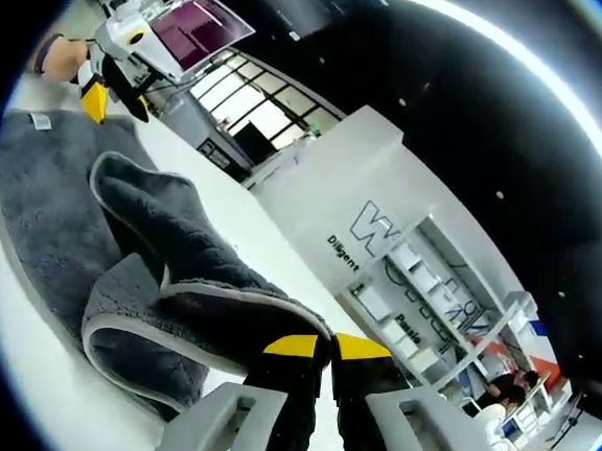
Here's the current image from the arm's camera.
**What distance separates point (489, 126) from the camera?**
Approximately 140.9cm.

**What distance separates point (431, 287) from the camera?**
Approximately 196.5cm.

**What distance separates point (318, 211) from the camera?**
Approximately 278.9cm.

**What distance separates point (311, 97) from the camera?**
Approximately 393.2cm.

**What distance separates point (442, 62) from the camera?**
Approximately 137.3cm.

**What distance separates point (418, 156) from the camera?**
Approximately 271.4cm.

